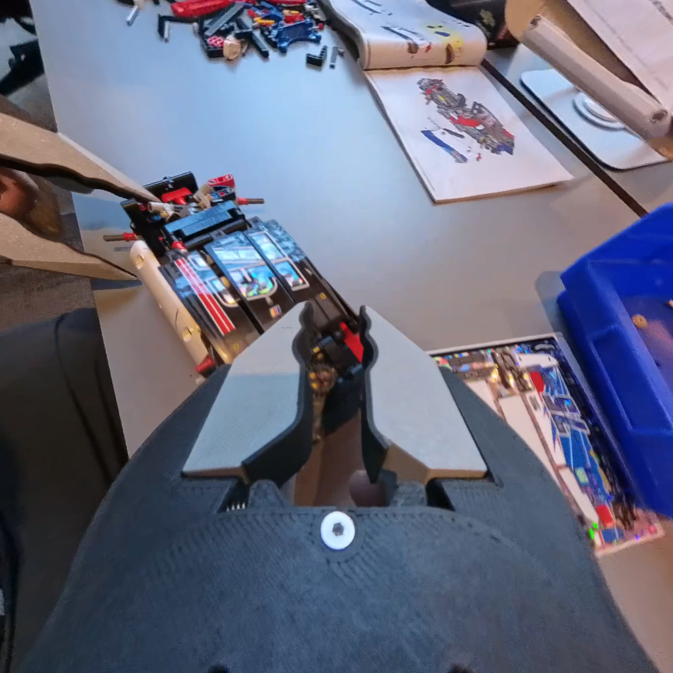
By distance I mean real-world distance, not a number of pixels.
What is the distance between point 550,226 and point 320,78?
34.7 cm

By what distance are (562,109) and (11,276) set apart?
4.895 feet

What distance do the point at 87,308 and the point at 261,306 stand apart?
32.2 centimetres

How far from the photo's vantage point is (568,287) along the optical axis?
0.25 meters

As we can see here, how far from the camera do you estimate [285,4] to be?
1.412ft

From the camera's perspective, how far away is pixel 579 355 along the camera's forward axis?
256 millimetres

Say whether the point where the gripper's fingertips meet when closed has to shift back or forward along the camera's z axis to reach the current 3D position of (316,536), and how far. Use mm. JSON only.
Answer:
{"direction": "back", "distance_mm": 104}

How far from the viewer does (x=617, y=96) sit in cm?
31.4

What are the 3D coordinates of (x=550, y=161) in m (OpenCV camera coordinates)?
(0.271, -0.222, 0.358)

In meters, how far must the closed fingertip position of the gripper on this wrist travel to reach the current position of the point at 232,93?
0.36

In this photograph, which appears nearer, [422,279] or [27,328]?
[422,279]

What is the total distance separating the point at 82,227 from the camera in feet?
0.80

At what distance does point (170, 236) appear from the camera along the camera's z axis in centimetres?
19.0

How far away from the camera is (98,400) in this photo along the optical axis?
29.0 cm

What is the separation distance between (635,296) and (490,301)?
159 mm

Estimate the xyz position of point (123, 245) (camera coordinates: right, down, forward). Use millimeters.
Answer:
(-182, -77, 241)

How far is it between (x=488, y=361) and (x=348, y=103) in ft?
1.18

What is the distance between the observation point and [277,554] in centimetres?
4.7

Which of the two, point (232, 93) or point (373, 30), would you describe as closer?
point (232, 93)

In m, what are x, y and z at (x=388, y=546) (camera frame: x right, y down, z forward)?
(0.009, 0.036, 0.048)

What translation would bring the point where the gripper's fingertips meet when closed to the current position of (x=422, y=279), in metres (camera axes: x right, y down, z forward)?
(0.082, -0.040, 0.116)

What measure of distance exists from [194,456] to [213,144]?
34.7 centimetres

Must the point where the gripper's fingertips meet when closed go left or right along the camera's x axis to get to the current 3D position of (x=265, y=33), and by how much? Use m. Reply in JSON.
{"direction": "left", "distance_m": 0.098}

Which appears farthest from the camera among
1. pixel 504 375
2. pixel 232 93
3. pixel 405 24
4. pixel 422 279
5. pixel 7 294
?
pixel 7 294

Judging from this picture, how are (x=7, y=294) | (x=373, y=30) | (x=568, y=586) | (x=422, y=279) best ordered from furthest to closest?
(x=7, y=294), (x=373, y=30), (x=422, y=279), (x=568, y=586)

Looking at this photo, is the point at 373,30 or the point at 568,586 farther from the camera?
the point at 373,30

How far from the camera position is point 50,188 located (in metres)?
1.06
